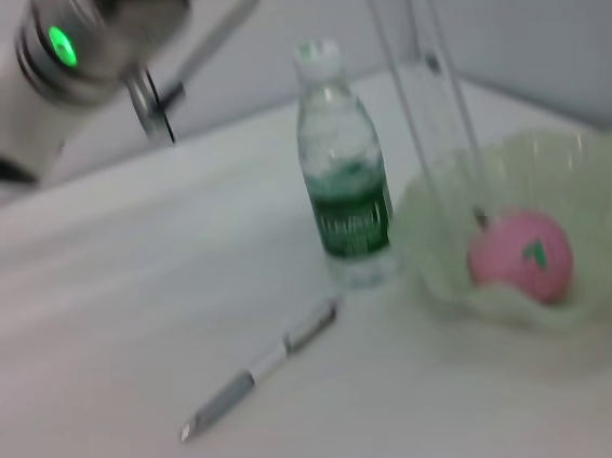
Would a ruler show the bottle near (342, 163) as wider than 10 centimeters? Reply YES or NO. NO
